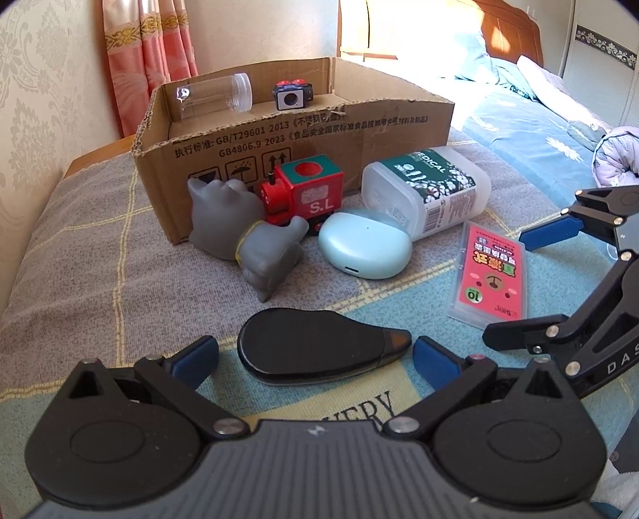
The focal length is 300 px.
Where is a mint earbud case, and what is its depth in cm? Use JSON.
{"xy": [366, 244], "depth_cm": 17.1}
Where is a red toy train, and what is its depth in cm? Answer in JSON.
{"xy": [306, 192], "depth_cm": 17.1}
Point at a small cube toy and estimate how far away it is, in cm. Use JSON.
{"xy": [292, 94], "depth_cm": 32.3}
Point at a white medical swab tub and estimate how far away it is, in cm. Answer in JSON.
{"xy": [431, 190], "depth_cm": 17.6}
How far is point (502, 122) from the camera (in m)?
0.707
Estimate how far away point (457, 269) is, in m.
0.177
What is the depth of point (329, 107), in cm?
17.3
